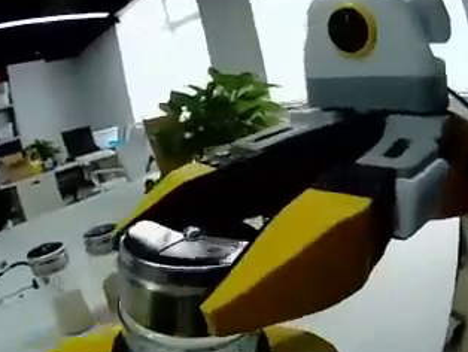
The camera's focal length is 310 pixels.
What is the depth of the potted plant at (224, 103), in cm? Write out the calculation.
Actual span: about 39.8 cm
Edges: (154, 135), (267, 85)
Span in the image = sqrt((267 - 154)^2 + (135 - 85)^2) = 124 px
Distance from the camera = focal length * actual span / span in the image = 310 * 39.8 / 124 = 99.5 cm
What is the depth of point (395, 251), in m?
0.396
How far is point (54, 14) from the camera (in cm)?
322.4
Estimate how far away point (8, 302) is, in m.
0.477
